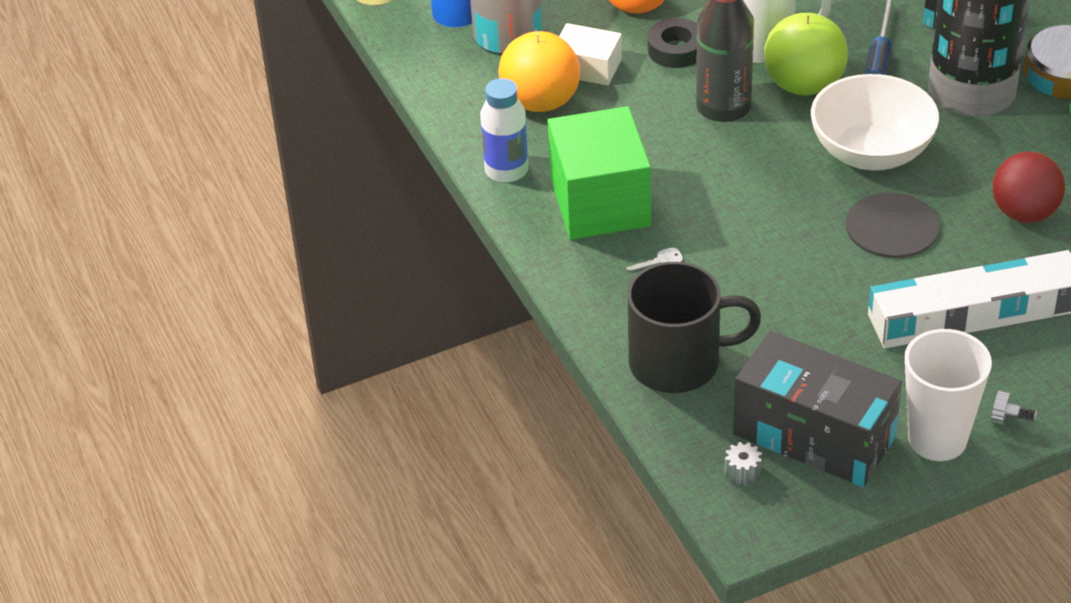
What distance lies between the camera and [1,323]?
10.844 feet

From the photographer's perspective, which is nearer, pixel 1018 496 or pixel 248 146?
pixel 1018 496

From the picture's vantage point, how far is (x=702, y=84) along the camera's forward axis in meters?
2.166

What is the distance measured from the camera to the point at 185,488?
10.024 feet

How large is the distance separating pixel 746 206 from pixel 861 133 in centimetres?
15.5

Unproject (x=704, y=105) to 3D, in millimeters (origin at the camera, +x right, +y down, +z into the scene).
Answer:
(169, -195, 2182)

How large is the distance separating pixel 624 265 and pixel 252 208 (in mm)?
1524

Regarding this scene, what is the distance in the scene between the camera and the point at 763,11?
220.3 cm

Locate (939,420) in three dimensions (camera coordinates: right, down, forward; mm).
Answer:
(335, 99, 1813)

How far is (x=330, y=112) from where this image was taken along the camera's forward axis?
2.838 meters

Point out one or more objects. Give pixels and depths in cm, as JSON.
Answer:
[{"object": "box", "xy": [972, 298], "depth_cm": 194.2}, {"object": "key", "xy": [661, 257], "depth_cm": 204.4}]

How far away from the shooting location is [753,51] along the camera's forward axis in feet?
7.055

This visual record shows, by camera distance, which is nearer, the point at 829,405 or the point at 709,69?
the point at 829,405

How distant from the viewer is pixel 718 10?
2.104m

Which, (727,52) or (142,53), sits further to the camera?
(142,53)

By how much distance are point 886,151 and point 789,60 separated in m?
0.131

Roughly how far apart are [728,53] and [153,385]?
1.360m

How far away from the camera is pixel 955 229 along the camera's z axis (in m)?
2.059
